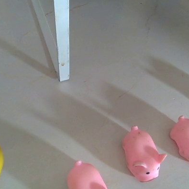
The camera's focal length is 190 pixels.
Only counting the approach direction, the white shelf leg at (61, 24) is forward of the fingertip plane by 8.7 cm.
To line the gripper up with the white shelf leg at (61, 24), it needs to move 2.7 cm left.
